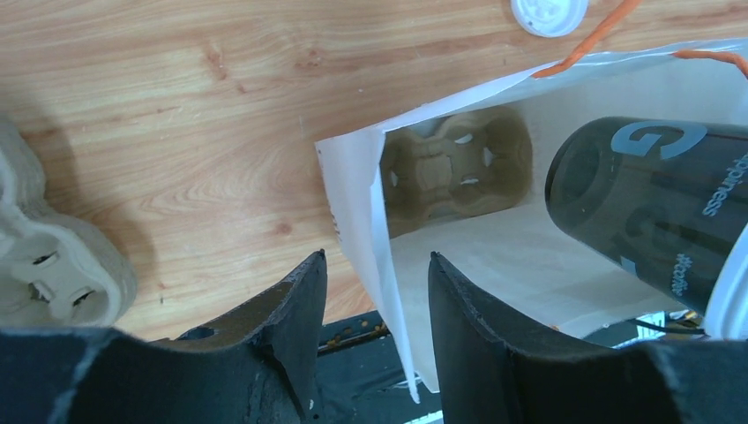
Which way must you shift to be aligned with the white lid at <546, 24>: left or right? right
